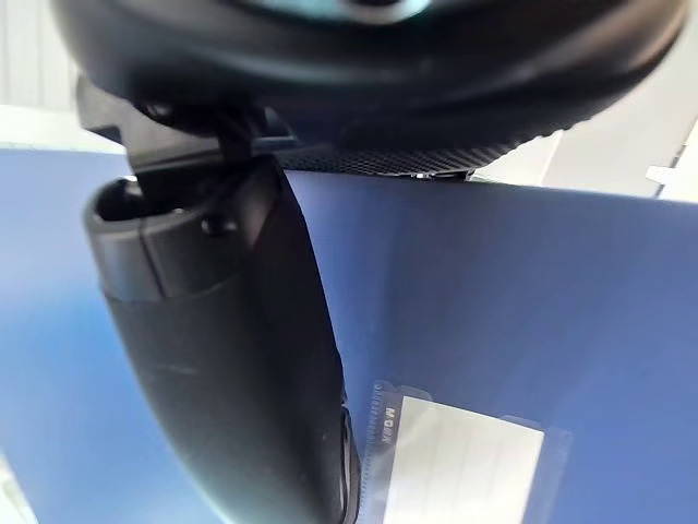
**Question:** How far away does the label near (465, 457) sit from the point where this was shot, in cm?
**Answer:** 12.6

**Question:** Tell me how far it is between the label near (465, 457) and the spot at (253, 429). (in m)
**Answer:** 0.100

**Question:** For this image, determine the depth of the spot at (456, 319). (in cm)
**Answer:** 11.9

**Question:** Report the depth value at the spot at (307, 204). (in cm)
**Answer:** 12.1

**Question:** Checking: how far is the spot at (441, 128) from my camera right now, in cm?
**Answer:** 5.2

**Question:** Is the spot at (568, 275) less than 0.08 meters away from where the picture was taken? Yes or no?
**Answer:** no

